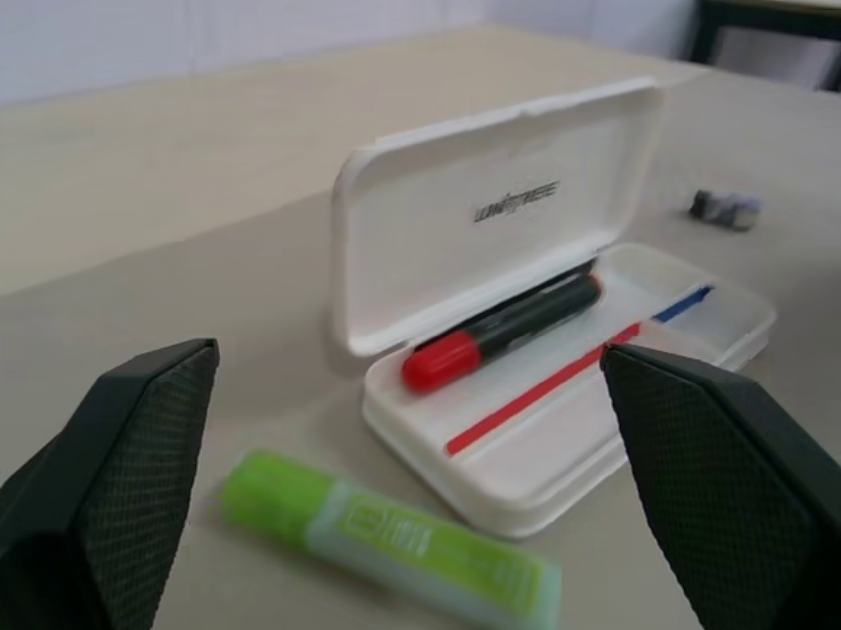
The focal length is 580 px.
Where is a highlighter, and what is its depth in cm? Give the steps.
Location: (390, 547)
Edge pixels: (230, 475), (557, 613)
Apparent size = sqrt((557 - 230)**2 + (613 - 475)**2) = 355 px
Physical size ~ 10.8 cm
Distance from the camera = focal length * physical size / apparent size = 580 * 10.8 / 355 = 17.6 cm
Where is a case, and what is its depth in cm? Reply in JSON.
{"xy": [492, 226], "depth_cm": 23.4}
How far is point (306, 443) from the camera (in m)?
0.209
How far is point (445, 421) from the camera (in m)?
0.214
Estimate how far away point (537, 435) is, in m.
0.208
